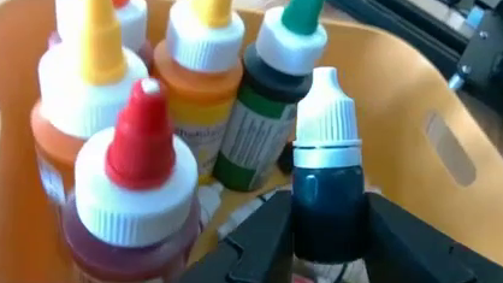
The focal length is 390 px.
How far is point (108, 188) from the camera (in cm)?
9.7
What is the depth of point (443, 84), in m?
0.21
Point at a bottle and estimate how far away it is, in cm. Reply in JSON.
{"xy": [279, 58], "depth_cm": 16.2}
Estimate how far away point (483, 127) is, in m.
0.35
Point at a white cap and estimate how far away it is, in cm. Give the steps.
Position in the image: (130, 218)
Edges: (75, 182), (193, 197)
Span in the image = sqrt((193 - 75)**2 + (197 - 182)**2) = 119 px
Physical span ~ 2.9 cm
Distance = focal length * physical span / span in the image = 390 * 2.9 / 119 = 9.5 cm
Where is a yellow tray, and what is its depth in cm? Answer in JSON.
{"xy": [485, 201], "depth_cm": 18.0}
